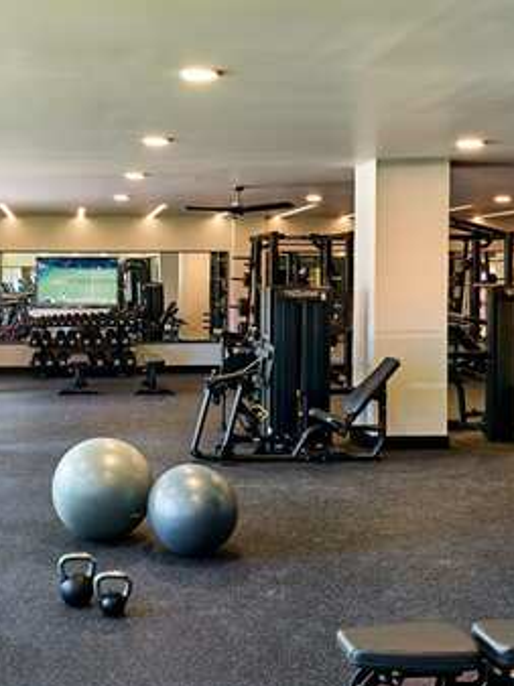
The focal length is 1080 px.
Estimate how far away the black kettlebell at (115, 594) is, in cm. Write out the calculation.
Endpoints: (113, 570), (113, 618)
Actual size: about 18.6 cm
Size in pixels = 618 - 570 = 48 px
Distance = focal length * actual size / size in pixels = 1080 * 18.6 / 48 = 418.5 cm
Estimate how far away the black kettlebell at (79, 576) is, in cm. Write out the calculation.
Endpoints: (76, 551), (76, 608)
Actual size: about 22.5 cm
Size in pixels = 608 - 551 = 57 px
Distance = focal length * actual size / size in pixels = 1080 * 22.5 / 57 = 426.3 cm
